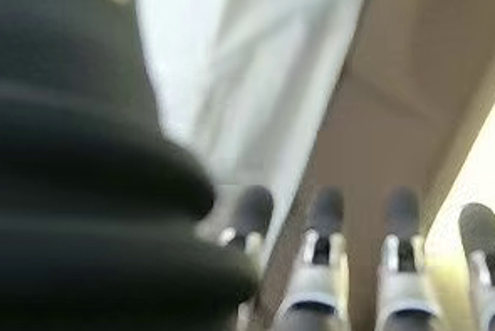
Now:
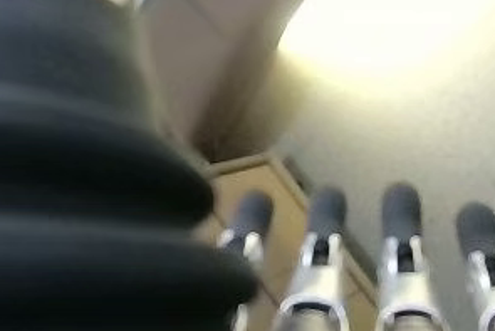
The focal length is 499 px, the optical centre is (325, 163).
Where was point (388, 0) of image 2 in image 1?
out of view
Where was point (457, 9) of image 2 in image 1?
out of view
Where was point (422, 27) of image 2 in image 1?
out of view
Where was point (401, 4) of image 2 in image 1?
out of view
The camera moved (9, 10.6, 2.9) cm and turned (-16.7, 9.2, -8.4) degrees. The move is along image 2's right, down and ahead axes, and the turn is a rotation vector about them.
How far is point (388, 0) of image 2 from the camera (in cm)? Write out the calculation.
Match in image 1: out of view, so can't triangulate
Depth by eye ≈ 70.2 cm
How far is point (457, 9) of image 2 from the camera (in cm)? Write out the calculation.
Match in image 1: out of view, so can't triangulate
Depth by eye ≈ 65.8 cm
